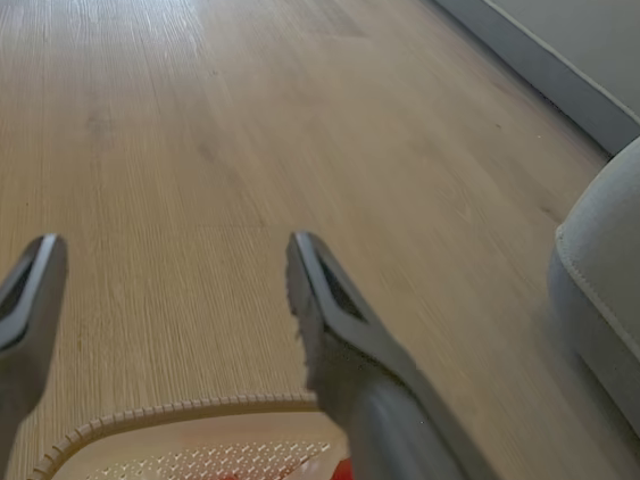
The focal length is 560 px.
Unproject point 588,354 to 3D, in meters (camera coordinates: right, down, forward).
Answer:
(0.282, 0.121, 0.691)

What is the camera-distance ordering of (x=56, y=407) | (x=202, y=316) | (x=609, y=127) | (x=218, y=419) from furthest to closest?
1. (x=609, y=127)
2. (x=202, y=316)
3. (x=56, y=407)
4. (x=218, y=419)

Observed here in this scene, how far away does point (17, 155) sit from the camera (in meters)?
0.687

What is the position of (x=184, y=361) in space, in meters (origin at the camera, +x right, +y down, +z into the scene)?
(-0.141, 0.126, 0.573)

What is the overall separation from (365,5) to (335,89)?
47.0 centimetres

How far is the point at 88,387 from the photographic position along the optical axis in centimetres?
51.8

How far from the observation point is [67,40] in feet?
3.002

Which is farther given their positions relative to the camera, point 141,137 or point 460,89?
point 460,89

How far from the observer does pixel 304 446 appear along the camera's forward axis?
0.440 meters

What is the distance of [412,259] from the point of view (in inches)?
31.19

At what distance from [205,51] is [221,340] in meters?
0.640

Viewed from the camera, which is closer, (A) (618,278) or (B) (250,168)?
(A) (618,278)

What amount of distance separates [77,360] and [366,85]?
788mm

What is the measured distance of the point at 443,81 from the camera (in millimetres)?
1217

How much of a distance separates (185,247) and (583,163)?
31.39 inches

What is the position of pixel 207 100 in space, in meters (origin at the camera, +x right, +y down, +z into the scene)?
(-0.191, -0.237, 0.916)

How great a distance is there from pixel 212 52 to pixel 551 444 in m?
0.811

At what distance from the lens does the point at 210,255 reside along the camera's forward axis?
682 millimetres

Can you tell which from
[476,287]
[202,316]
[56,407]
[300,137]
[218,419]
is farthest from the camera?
[300,137]

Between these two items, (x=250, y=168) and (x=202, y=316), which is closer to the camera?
(x=202, y=316)

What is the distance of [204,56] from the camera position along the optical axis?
101.1cm

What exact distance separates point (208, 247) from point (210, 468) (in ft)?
1.026

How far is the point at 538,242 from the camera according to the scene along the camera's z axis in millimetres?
907
